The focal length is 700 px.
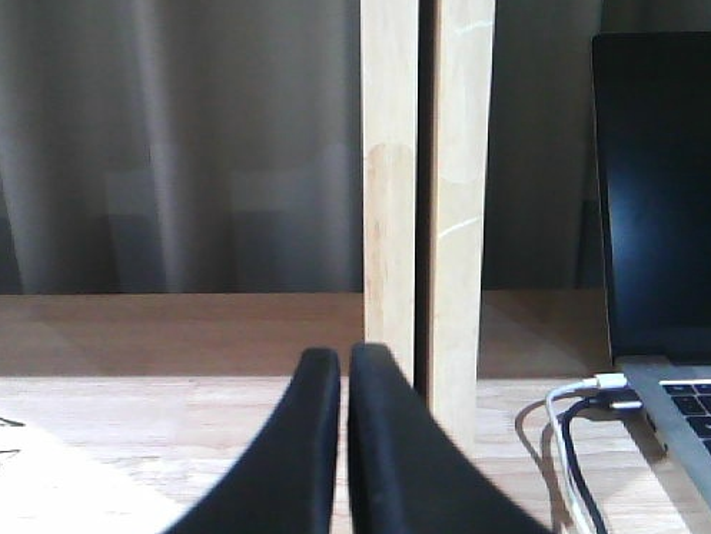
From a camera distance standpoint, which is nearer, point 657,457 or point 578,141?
point 657,457

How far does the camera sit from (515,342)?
1.658ft

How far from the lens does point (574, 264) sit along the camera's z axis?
24.76 inches

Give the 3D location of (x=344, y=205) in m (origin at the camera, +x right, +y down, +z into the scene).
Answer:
(-0.010, -0.054, 0.622)

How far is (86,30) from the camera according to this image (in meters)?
0.568

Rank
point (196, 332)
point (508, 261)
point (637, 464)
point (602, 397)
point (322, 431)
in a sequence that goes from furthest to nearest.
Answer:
point (508, 261) > point (196, 332) > point (602, 397) > point (637, 464) > point (322, 431)

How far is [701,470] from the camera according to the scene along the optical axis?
0.366 m

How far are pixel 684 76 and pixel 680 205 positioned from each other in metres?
0.087

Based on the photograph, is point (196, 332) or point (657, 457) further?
point (196, 332)

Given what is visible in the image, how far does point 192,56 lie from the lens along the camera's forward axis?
0.577m

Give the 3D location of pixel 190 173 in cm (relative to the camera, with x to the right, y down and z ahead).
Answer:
(-14.4, -8.1, 61.5)

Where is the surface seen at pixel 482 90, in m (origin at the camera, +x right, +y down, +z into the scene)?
(0.043, -0.059, 0.235)

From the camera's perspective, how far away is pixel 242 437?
16.26 inches

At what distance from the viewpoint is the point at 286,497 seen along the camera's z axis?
76mm

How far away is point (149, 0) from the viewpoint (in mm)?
559

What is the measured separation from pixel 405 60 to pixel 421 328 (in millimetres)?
105

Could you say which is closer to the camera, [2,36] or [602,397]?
[602,397]

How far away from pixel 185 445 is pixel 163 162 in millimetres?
286

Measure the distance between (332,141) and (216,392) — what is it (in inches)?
9.85

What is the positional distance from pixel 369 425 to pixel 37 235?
610mm

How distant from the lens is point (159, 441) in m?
0.412

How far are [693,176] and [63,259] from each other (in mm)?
515

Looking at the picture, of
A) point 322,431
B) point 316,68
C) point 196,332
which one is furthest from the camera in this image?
point 316,68
